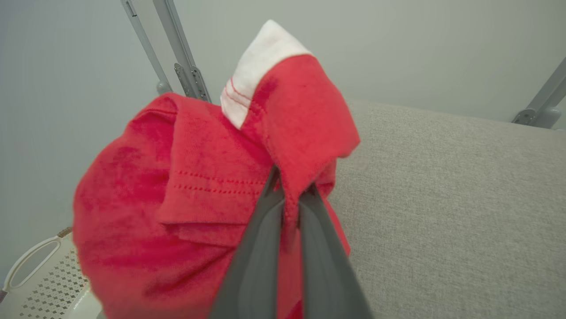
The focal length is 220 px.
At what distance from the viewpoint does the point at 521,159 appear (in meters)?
0.222

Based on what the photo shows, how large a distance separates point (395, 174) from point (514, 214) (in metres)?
0.102

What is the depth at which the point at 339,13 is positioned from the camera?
49.1 cm

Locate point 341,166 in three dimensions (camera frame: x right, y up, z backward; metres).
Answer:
(0.064, -0.015, -0.238)

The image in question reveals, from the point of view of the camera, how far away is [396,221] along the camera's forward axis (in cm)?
18.8

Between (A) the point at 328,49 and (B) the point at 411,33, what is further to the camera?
(A) the point at 328,49

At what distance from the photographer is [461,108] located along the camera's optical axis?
52.8 centimetres

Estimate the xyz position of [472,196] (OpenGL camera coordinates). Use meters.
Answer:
(0.176, -0.041, -0.196)

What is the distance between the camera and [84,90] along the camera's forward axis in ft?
1.487

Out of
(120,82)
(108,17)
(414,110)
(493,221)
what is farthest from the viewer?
(120,82)

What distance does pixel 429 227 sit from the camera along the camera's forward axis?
0.593 ft

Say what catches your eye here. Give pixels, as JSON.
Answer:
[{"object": "white perforated basket", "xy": [40, 274]}, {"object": "garment", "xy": [204, 177]}]

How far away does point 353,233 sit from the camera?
0.185 meters

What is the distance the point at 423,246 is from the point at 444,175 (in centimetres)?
8.6

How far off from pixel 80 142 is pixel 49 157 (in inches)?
2.51

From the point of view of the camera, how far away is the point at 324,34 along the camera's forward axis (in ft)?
1.748

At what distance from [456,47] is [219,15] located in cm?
58.6

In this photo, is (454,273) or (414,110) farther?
(414,110)
